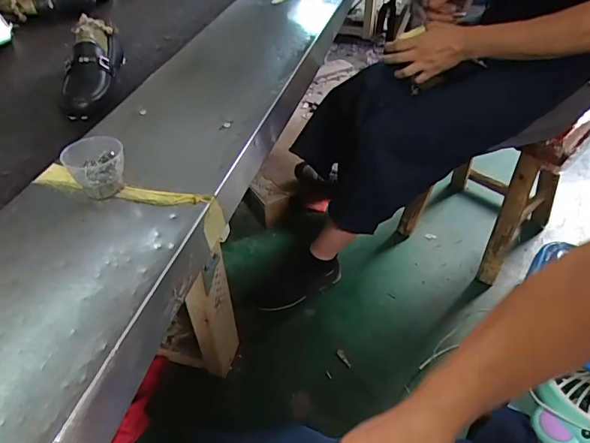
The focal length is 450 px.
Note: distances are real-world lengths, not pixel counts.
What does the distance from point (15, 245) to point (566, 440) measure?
75.1cm

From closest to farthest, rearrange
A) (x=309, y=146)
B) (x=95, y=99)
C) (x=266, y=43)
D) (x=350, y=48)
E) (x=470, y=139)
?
1. (x=95, y=99)
2. (x=266, y=43)
3. (x=470, y=139)
4. (x=309, y=146)
5. (x=350, y=48)

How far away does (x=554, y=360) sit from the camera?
0.387 m

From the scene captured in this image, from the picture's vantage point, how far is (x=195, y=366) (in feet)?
3.476

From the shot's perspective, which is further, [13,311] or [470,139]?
[470,139]

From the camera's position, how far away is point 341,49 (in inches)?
90.47

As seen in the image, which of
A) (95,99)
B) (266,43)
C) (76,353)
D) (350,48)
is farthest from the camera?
(350,48)

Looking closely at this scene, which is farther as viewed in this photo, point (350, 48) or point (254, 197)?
point (350, 48)

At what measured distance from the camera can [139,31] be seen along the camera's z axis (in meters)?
0.951

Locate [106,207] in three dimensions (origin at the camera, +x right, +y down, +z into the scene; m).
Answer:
(-0.213, -0.016, 0.510)

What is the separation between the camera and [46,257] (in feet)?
1.491

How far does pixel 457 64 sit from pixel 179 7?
644mm

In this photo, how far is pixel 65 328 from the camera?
39.4 centimetres

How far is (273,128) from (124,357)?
15.40 inches

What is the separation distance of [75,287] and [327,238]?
0.763 meters

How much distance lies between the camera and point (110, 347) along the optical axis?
1.241 ft

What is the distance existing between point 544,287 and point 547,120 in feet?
2.317

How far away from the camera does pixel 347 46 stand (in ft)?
7.525

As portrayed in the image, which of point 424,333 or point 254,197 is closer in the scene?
point 424,333

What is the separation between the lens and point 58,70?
0.852m

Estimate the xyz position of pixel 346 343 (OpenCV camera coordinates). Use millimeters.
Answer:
(130, 309, 1148)

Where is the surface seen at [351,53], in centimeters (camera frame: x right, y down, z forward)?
(29.0, -85.8, 231.3)

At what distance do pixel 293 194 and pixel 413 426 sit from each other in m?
1.071
